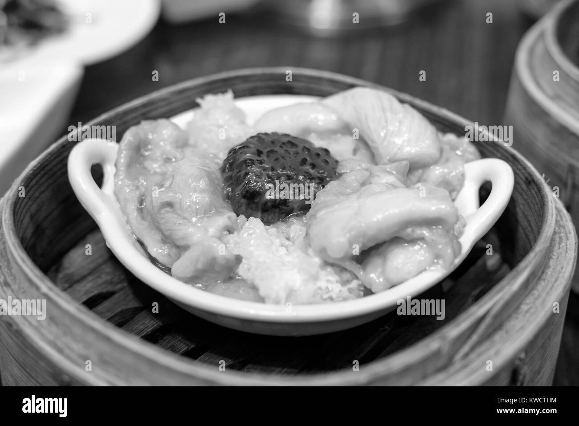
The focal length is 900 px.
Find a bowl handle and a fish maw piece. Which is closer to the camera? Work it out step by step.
Bowl handle: at (493, 200), depth ~ 29.1 cm
Fish maw piece: at (372, 215), depth ~ 26.3 cm
Comparison: 26.3 < 29.1
Closer to the camera: fish maw piece
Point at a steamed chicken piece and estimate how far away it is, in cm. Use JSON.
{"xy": [173, 201], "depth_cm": 28.6}
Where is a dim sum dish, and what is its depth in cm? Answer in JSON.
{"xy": [291, 205], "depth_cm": 28.4}
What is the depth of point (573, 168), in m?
0.35
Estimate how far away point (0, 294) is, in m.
0.27
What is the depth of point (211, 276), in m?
0.27
